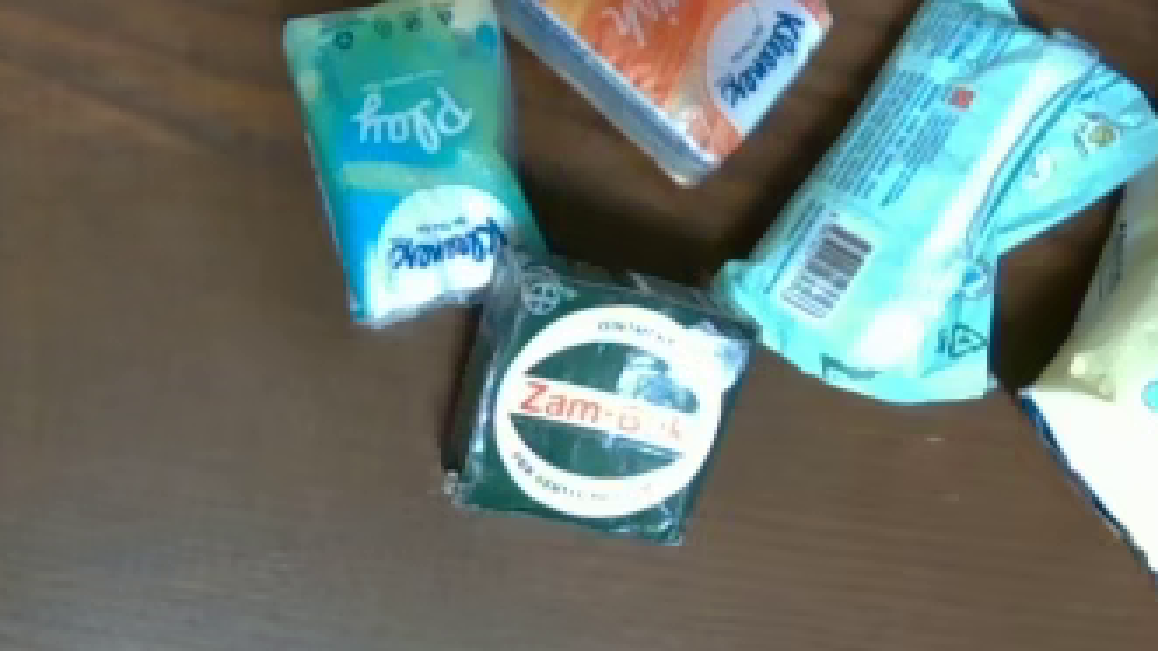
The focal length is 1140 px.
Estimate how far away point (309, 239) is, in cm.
30.4
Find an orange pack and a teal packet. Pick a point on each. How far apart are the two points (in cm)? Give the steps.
Orange pack: at (676, 29), depth ≈ 28.3 cm
Teal packet: at (1002, 131), depth ≈ 28.9 cm
Offset in the image plane ≈ 8.8 cm
Depth offset = 28.9 - 28.3 = 0.6 cm
Straight-line distance = sqrt(offset in the image plane^2 + depth offset^2) = sqrt(8.8^2 + 0.6^2) = 8.8 cm
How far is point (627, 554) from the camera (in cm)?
31.6
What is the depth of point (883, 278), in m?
0.288
